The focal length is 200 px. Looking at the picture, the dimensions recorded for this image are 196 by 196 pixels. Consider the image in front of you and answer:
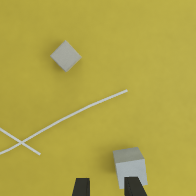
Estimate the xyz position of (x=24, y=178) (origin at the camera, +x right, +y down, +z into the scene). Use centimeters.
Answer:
(-10.5, 11.5, 27.8)

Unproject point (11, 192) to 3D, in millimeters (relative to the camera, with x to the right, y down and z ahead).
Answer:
(-124, 136, 281)

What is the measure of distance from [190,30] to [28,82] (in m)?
0.215

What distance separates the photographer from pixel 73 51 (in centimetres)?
22.6

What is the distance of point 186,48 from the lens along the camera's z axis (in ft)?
0.836

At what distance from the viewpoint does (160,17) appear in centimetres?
24.7

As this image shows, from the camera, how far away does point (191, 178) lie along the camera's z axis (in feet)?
0.942

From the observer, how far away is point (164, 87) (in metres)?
0.263

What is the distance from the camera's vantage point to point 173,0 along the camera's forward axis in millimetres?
244

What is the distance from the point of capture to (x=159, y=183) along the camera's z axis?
0.287 meters

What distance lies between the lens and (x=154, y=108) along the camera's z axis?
26.7 cm

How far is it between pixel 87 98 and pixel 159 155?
0.131m

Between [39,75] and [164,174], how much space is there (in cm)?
22.2
